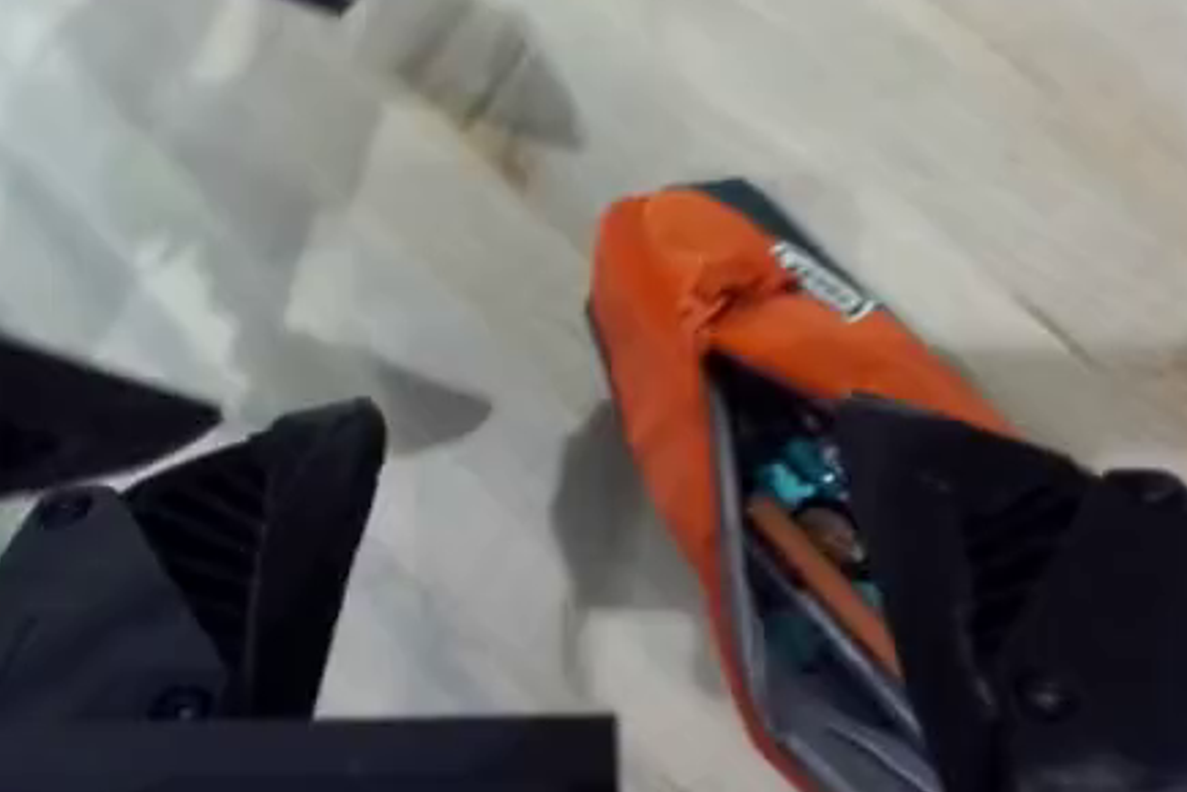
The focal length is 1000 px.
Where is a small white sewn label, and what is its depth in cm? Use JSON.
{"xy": [836, 293], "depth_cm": 31.5}
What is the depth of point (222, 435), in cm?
41.1
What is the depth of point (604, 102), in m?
0.378
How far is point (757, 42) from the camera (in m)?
0.365
